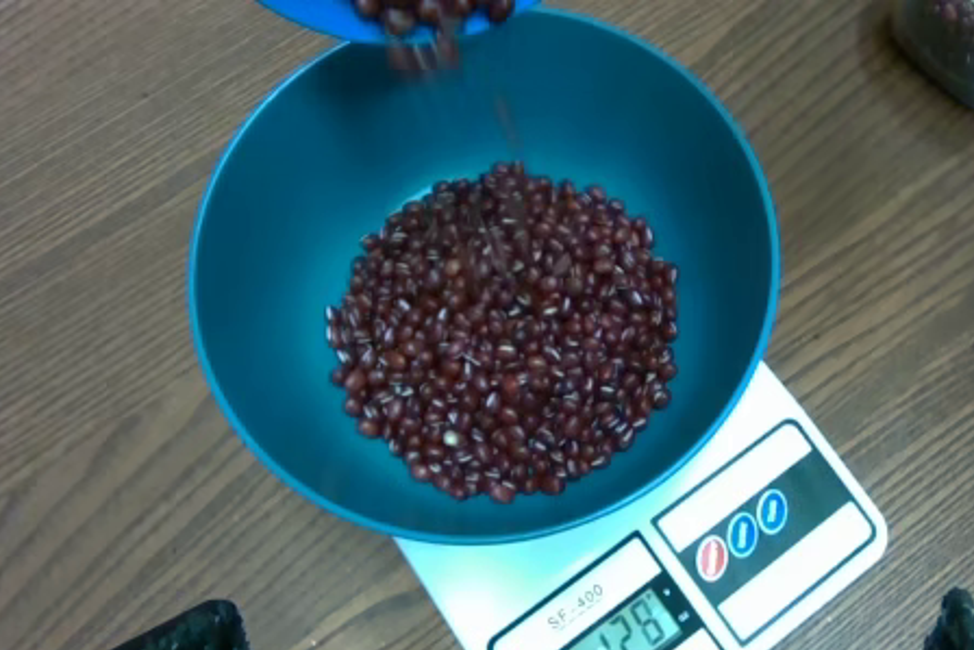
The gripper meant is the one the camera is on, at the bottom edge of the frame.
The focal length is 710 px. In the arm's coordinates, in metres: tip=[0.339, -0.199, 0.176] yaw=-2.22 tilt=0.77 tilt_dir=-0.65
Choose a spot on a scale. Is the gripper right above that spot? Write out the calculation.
Scale: pixel (609, 616)
Where the gripper would land: (589, 631)
Error right in the image: about 0.007 m
Error up in the image: about 0.005 m
Image right, in the arm's axes = (cos(yaw), sin(yaw)) = (cos(-2.22), sin(-2.22)) = (-0.605, -0.797)
Image up, in the arm's axes = (-sin(yaw), cos(yaw)) = (0.797, -0.605)
Move = error right * image right + error up * image up = 0.007 * (-0.605, -0.797) + 0.005 * (0.797, -0.605) = (0.000, -0.009) m
New position = tip + move = (0.339, -0.199) + (0.000, -0.009) = (0.339, -0.208) m
Length of the move = sqrt(0.000^2 + (-0.009)^2) = 0.009 m
Lined up (within 0.02 m)? 0.009 < 0.02, so yes
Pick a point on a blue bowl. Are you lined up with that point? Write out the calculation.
Blue bowl: pixel (359, 133)
Where the gripper would land: (589, 631)
Error right in the image: about -0.081 m
Error up in the image: about 0.162 m
Image right, in the arm's axes = (cos(yaw), sin(yaw)) = (cos(-2.22), sin(-2.22)) = (-0.605, -0.797)
Image up, in the arm's axes = (-sin(yaw), cos(yaw)) = (0.797, -0.605)
Move = error right * image right + error up * image up = -0.081 * (-0.605, -0.797) + 0.162 * (0.797, -0.605) = (0.178, -0.033) m
New position = tip + move = (0.339, -0.199) + (0.178, -0.033) = (0.517, -0.232) m
Length of the move = sqrt(0.178^2 + (-0.033)^2) = 0.181 m
Lined up (within 0.02 m)? 0.181 >= 0.02, so no
